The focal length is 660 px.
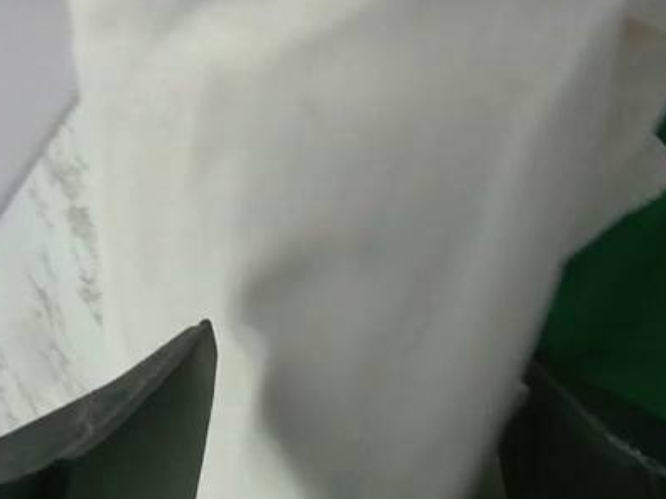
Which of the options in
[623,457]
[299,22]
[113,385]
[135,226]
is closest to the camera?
[623,457]

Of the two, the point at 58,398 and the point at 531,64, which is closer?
the point at 531,64

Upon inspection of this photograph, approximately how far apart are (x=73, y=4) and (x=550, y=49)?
0.624 feet

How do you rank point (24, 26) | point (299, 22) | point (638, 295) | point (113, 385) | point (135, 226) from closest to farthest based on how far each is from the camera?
point (113, 385)
point (638, 295)
point (299, 22)
point (135, 226)
point (24, 26)

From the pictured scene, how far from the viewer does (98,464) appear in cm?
8.5

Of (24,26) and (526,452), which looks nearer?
(526,452)

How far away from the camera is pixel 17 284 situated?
534 mm

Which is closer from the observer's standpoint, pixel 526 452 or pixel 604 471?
pixel 604 471

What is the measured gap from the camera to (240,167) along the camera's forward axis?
180 millimetres

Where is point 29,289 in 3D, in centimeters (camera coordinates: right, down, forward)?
(-23.5, 3.1, 51.6)

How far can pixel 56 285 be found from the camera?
480mm

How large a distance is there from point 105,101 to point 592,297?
173mm

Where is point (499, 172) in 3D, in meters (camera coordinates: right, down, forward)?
(0.031, -0.014, 0.122)

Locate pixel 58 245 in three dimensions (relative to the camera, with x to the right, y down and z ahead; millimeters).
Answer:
(-192, -3, 466)

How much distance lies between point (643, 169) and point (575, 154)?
17 millimetres

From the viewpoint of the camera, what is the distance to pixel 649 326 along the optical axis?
13.4 cm

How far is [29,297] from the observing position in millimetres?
519

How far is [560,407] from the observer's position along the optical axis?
9.8cm

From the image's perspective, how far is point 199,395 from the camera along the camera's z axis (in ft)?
0.45

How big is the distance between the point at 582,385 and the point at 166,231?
148mm

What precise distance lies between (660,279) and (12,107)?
1.243 ft

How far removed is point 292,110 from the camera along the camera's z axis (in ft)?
0.53

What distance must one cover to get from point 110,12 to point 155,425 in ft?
0.54
